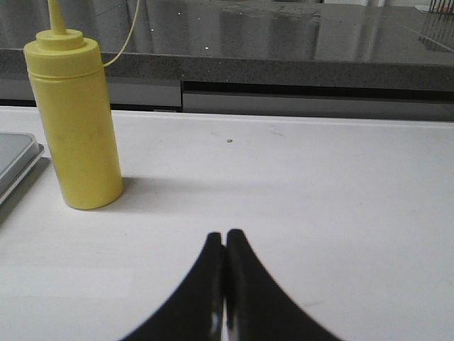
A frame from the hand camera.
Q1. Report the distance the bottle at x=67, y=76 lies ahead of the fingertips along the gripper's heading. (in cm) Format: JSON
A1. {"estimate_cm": 19.7}

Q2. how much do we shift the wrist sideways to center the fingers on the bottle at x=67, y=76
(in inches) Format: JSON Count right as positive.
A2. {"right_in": -5.3}

